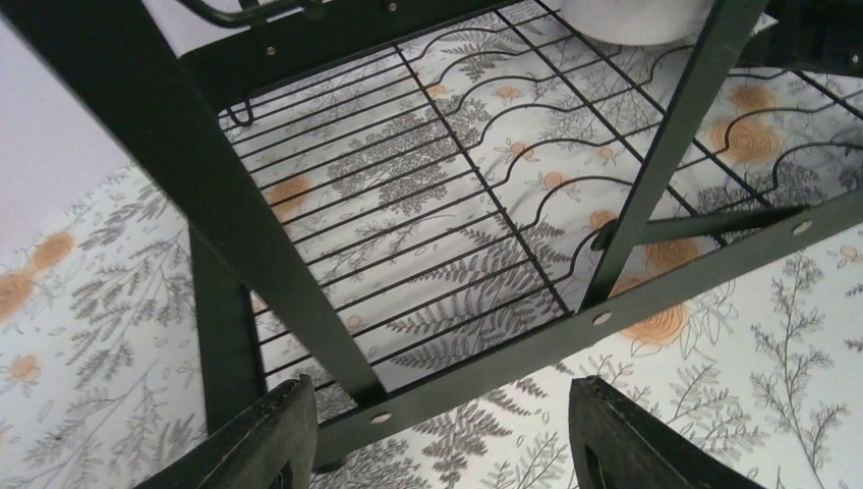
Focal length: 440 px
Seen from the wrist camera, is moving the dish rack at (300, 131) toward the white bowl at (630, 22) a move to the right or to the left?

right

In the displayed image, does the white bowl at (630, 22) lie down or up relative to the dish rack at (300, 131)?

up

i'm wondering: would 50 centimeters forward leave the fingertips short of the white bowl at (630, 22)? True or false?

false

